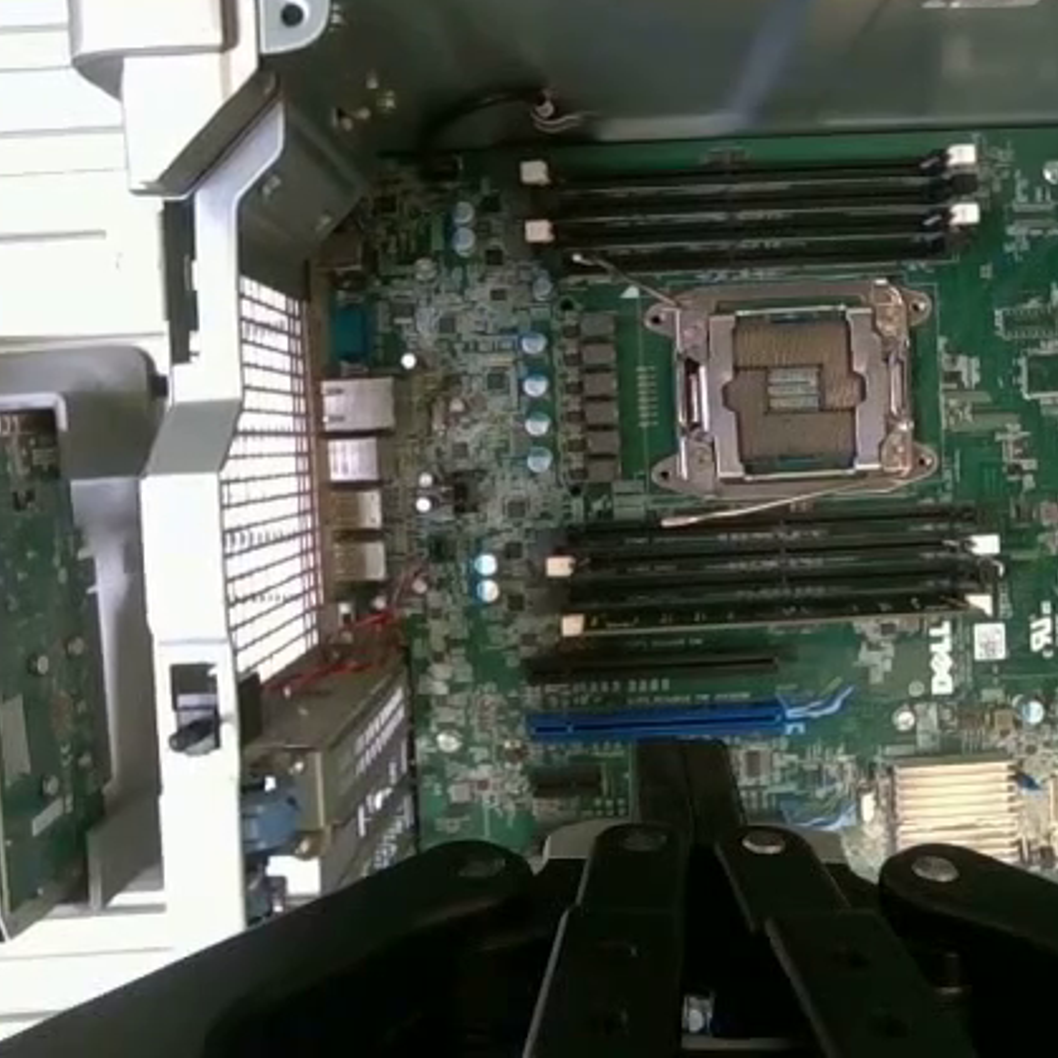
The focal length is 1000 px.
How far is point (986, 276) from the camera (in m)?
0.355
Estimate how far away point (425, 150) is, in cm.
34.2
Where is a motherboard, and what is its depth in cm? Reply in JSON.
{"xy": [763, 445], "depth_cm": 35.3}
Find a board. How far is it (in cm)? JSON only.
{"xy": [29, 690], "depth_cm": 31.5}
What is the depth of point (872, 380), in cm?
35.1
